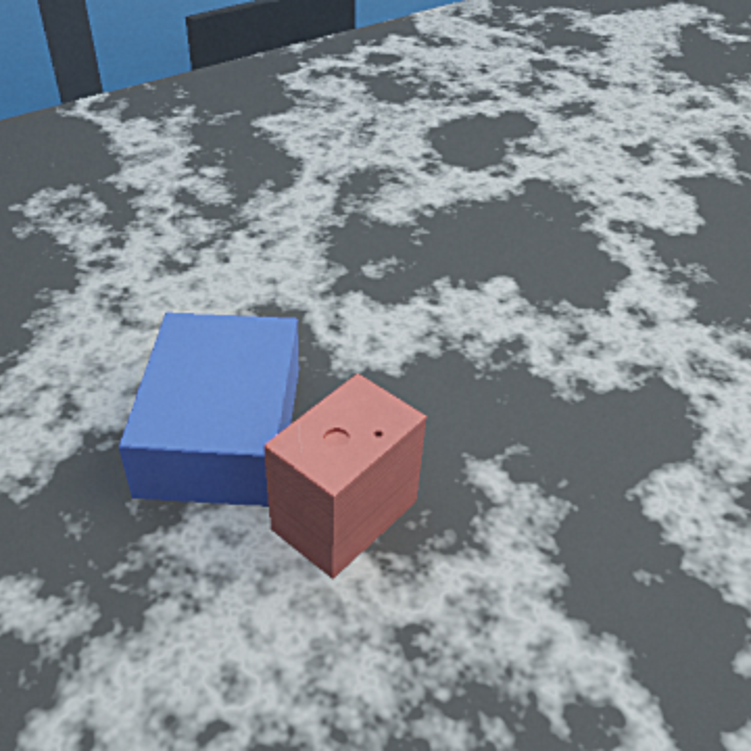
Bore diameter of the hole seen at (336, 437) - 12 mm
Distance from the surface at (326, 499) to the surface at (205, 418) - 94 mm
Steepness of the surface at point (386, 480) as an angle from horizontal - 90 deg
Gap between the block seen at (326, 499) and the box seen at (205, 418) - 7 mm
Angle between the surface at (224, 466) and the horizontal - 90 deg
